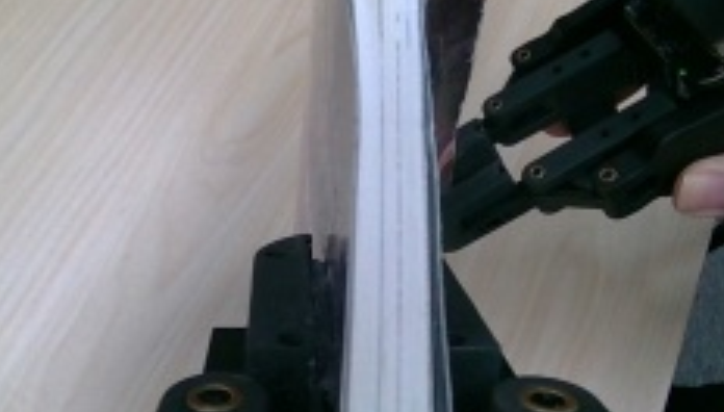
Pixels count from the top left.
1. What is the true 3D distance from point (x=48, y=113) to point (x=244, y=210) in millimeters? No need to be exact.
125 millimeters
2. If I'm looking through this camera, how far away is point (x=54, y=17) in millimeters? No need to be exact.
395 millimeters
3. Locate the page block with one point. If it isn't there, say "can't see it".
(x=391, y=201)
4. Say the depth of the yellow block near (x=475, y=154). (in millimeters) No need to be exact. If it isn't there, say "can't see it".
can't see it
